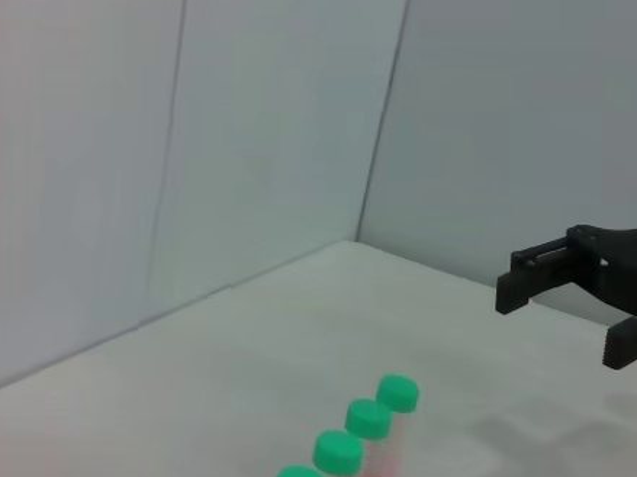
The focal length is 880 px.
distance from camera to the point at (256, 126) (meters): 0.751
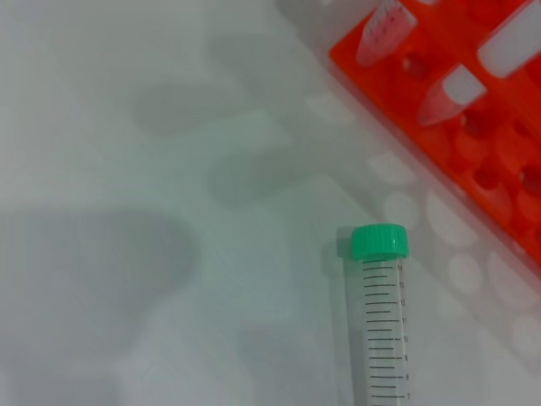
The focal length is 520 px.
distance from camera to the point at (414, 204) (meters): 0.217
